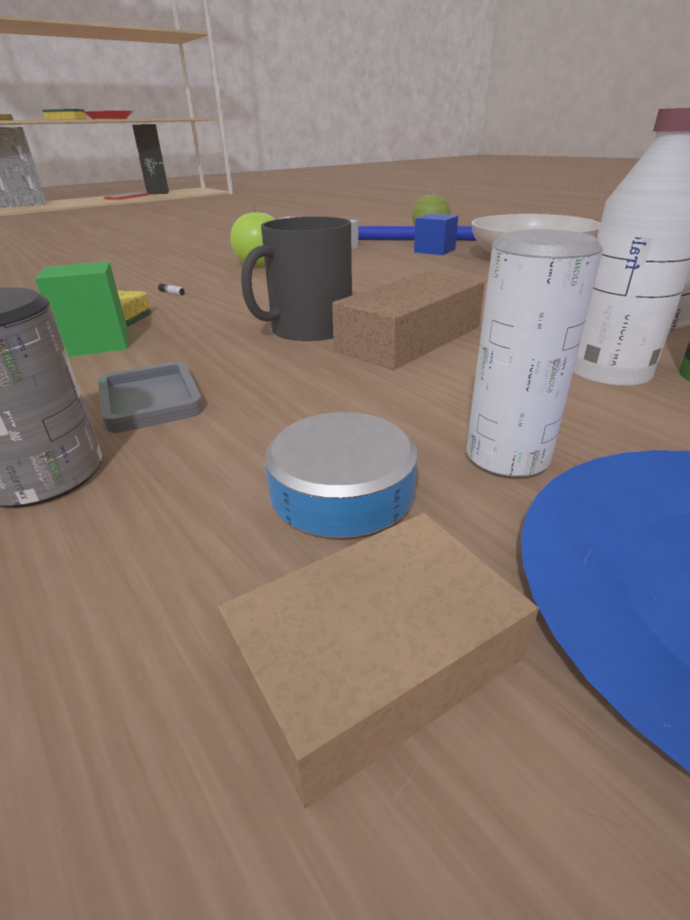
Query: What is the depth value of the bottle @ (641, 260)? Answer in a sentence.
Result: In this image, the depth of the bottle @ (641, 260) is roughly 36.4 cm.
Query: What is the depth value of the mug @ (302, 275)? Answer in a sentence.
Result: In this image, the depth of the mug @ (302, 275) is roughly 48.0 cm.
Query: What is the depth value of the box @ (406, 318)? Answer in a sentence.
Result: In this image, the depth of the box @ (406, 318) is roughly 43.5 cm.
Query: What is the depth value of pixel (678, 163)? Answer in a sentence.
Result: In this image, the depth of pixel (678, 163) is roughly 34.0 cm.
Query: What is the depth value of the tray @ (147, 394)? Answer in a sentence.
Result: In this image, the depth of the tray @ (147, 394) is roughly 41.3 cm.
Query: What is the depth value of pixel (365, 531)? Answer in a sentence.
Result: In this image, the depth of pixel (365, 531) is roughly 26.2 cm.
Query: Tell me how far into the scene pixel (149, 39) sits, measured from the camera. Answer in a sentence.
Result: From the look of it, pixel (149, 39) is 157.2 cm from the camera.
